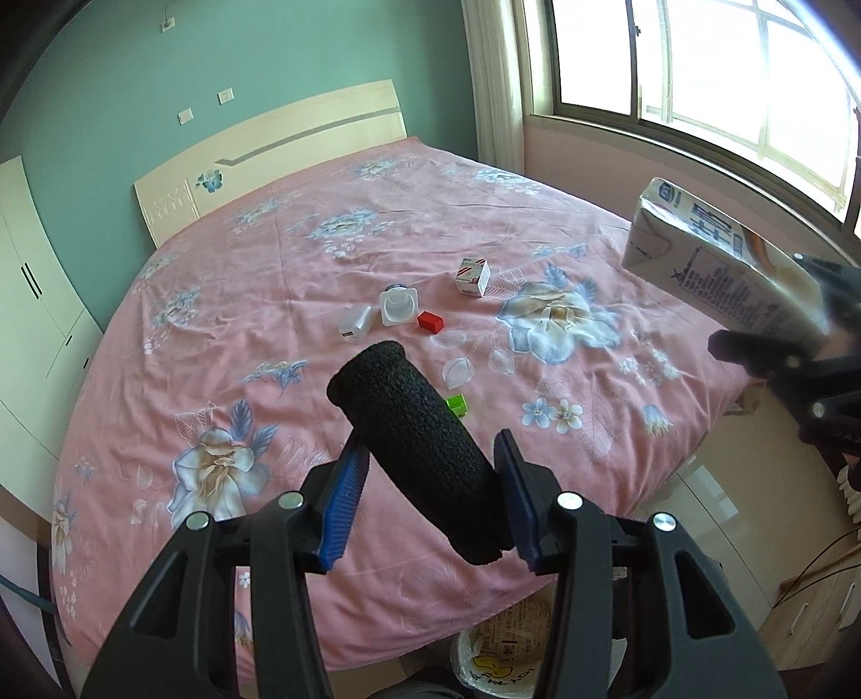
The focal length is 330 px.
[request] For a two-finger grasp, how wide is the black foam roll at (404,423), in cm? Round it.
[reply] 3
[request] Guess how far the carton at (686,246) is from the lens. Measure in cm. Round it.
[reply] 11
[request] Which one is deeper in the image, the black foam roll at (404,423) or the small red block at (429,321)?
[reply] small red block
